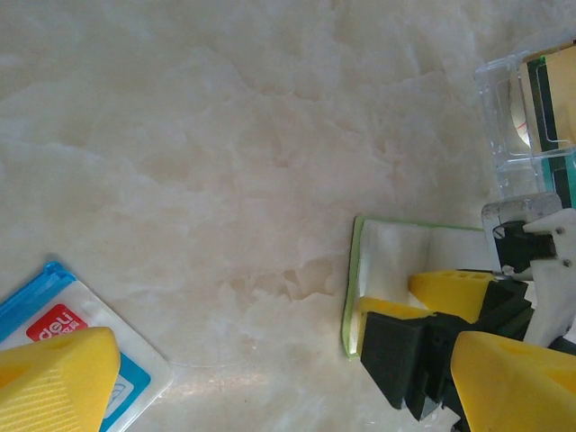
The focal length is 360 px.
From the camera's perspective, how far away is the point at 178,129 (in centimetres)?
17.9

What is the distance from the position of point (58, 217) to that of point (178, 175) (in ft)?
0.188

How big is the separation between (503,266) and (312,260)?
4.26 inches

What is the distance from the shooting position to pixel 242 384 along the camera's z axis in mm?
212

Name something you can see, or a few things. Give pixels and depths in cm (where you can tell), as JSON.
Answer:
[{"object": "clear plastic case", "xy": [513, 108]}, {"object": "card holder", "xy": [396, 256], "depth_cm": 27.7}]

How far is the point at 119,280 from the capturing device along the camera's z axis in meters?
0.170

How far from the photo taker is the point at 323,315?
0.242 metres

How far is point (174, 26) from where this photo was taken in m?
0.174

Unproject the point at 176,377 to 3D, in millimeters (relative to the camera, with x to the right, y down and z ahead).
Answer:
(-57, 85, 190)

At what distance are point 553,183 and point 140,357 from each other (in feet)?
1.293

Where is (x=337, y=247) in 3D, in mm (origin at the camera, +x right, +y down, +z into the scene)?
(38, 20, 243)

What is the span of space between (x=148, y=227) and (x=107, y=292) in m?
0.036

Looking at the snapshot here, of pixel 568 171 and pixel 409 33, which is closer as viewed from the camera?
pixel 409 33

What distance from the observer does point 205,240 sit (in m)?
0.192

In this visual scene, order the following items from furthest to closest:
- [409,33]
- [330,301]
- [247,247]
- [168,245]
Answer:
[409,33] > [330,301] > [247,247] > [168,245]

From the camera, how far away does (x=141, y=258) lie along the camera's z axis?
17.5 centimetres

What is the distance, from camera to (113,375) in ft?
0.304

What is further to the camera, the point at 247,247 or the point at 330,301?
the point at 330,301
